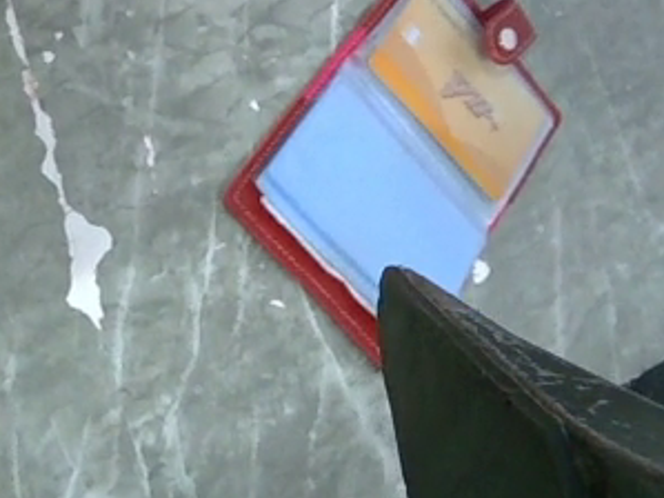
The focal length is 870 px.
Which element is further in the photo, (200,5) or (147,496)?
(200,5)

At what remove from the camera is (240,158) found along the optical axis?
322 millimetres

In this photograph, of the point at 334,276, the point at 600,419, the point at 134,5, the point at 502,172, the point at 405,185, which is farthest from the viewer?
the point at 502,172

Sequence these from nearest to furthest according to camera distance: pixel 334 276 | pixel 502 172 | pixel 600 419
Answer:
pixel 600 419 < pixel 334 276 < pixel 502 172

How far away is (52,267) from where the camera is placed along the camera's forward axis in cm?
27.5

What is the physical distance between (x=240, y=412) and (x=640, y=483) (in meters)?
0.25

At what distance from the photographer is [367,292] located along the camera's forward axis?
33.5 centimetres

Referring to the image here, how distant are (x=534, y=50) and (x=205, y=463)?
0.25 m

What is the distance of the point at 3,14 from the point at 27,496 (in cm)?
15.6

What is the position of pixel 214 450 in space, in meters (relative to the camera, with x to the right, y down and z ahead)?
(-0.041, 0.069, 0.304)

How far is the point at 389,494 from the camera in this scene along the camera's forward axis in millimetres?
347

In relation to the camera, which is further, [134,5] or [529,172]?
[529,172]

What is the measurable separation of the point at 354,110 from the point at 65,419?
0.16 meters

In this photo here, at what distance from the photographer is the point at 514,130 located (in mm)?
393

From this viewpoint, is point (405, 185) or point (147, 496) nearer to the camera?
point (147, 496)

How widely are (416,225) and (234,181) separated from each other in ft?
0.26

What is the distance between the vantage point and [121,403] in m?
0.28

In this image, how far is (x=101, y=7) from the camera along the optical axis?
0.29 m

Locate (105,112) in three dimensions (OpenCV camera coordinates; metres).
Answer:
(-0.078, -0.047, 0.290)

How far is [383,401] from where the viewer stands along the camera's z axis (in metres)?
0.35

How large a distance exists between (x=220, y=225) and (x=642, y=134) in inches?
9.83

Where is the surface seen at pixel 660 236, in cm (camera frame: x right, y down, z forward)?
(16.0, -0.7, 46.1)

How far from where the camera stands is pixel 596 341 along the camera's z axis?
42.5 cm
